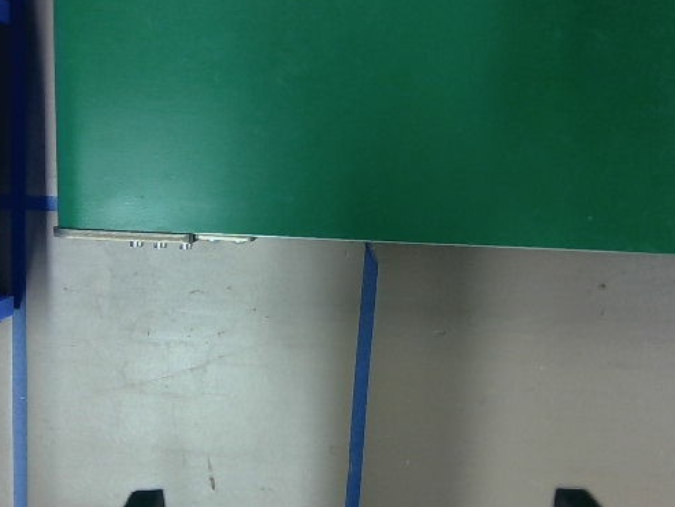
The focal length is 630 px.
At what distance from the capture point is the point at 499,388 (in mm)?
448

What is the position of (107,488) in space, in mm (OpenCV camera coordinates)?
(-166, 169, 447)

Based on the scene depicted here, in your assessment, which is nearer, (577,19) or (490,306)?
(577,19)

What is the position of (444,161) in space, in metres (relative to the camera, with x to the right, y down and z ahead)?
(0.059, -0.051, 0.358)

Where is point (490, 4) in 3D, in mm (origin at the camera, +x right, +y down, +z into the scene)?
(82, -134, 350)

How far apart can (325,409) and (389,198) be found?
17.0cm

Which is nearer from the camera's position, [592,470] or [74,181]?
[74,181]

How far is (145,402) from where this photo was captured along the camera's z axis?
44.0 centimetres

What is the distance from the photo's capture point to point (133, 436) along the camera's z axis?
44.2cm

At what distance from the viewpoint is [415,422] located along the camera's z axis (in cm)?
44.9

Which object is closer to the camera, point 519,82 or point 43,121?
point 519,82

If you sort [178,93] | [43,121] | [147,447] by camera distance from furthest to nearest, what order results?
[147,447] → [43,121] → [178,93]

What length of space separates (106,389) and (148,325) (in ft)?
0.184

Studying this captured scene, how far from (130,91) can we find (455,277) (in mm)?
238

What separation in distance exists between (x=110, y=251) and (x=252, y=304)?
103 mm

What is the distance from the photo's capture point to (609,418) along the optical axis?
45.3cm

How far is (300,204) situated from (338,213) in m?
0.022

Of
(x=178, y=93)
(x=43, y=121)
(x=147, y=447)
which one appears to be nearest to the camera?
(x=178, y=93)

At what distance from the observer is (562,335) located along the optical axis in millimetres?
445

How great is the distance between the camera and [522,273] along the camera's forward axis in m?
0.438

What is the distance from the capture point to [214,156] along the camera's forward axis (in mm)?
353

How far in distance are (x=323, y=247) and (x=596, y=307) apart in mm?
192

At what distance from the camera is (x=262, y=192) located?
1.166ft
